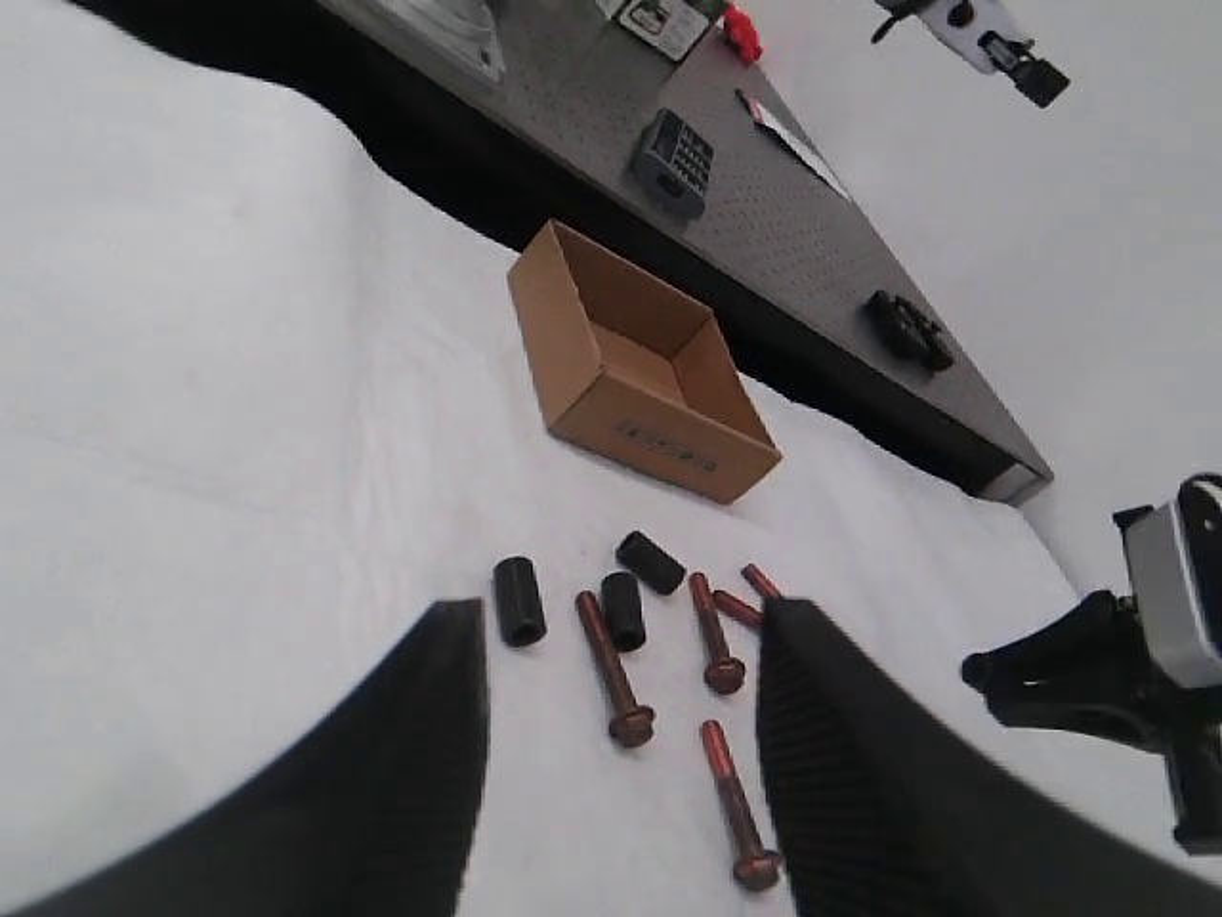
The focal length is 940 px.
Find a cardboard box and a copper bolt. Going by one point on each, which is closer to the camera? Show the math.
Cardboard box: at (642, 342), depth ≈ 65.0 cm
Copper bolt: at (631, 726), depth ≈ 37.0 cm
Comparison: 37.0 < 65.0
Answer: copper bolt
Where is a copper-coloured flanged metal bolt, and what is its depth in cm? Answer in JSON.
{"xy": [732, 606], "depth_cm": 49.0}
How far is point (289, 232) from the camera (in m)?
0.454
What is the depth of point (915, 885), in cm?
6.5
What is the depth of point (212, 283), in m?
0.398
